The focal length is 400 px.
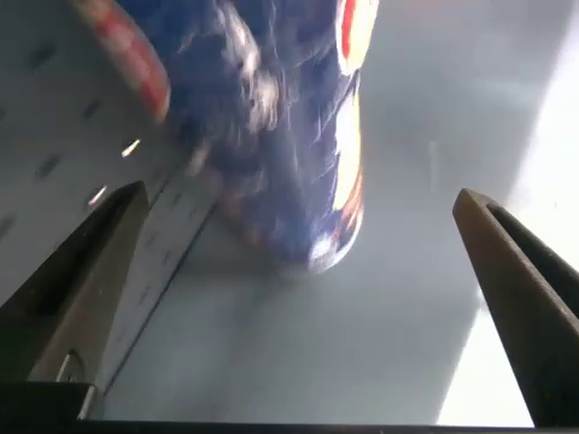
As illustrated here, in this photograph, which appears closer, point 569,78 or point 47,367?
point 47,367

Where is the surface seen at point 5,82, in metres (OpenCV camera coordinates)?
(-0.076, -0.036, 0.103)

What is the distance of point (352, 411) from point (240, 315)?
7.3 cm

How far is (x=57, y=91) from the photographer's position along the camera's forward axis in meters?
0.117

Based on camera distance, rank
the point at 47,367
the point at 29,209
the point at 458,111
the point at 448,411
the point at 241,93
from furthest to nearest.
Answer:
the point at 458,111 > the point at 448,411 > the point at 29,209 > the point at 241,93 > the point at 47,367

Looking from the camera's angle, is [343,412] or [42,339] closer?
[42,339]

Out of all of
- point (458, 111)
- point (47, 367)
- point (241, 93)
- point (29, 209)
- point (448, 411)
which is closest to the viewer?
point (47, 367)

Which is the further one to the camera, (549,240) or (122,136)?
(549,240)

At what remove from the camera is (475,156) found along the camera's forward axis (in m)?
0.234

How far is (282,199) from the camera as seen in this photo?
0.452ft

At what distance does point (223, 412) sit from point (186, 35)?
17.9 cm

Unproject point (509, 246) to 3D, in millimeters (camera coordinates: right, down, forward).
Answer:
(53, 7, 98)

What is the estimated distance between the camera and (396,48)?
270 mm

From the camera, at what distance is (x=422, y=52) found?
0.267 meters

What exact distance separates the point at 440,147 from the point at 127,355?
8.33 inches

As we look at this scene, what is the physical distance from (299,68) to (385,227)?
5.89 inches

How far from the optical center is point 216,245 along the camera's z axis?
0.749ft

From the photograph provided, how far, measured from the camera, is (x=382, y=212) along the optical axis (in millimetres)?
225

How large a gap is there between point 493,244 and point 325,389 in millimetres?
125

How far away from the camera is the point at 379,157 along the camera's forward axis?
239 millimetres

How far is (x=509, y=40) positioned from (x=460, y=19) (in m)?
0.035

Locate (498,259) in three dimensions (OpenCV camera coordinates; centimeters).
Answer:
(5.3, 1.1, 10.3)

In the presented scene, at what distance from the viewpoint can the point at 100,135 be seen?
13.9 centimetres
